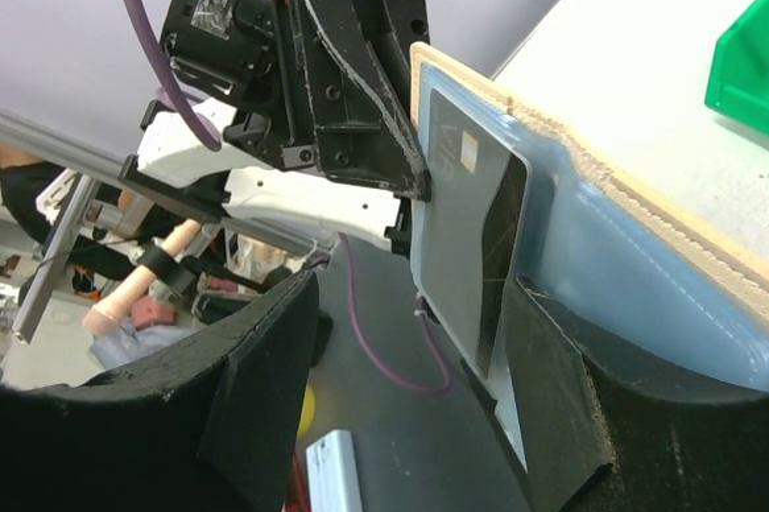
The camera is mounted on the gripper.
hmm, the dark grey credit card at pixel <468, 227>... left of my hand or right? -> My answer: right.
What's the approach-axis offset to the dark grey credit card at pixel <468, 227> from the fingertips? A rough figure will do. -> Something like 1 inch.
